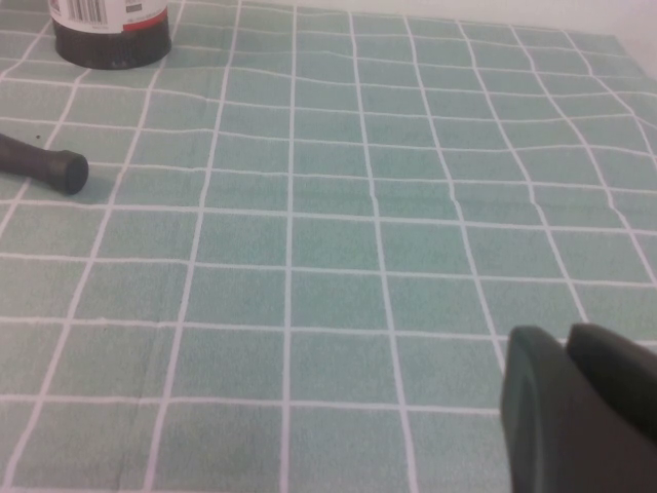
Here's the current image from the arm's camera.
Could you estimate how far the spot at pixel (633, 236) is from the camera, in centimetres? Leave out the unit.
38.3

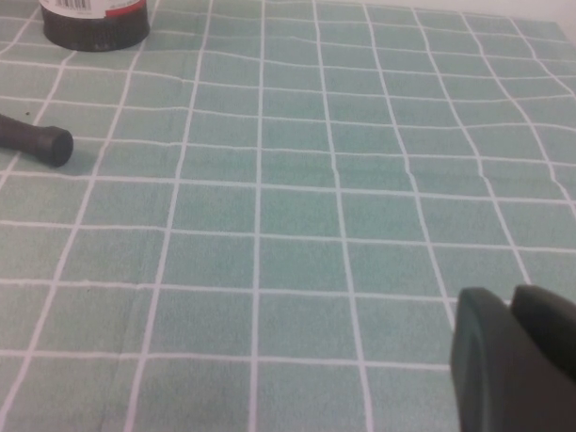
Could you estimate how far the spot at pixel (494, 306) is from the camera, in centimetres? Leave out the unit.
10.5

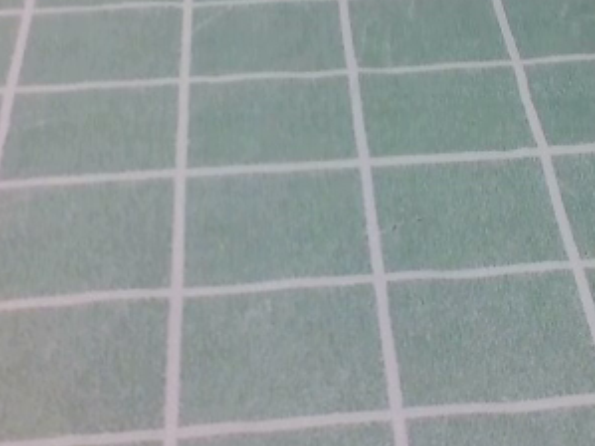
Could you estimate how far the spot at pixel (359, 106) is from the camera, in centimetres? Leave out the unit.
35.4

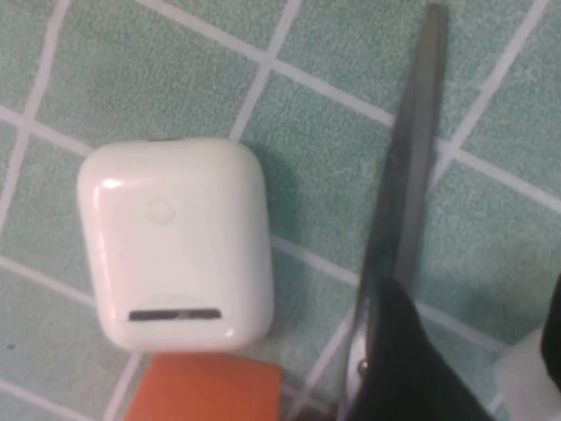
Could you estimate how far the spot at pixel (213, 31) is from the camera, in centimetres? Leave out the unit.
12.2

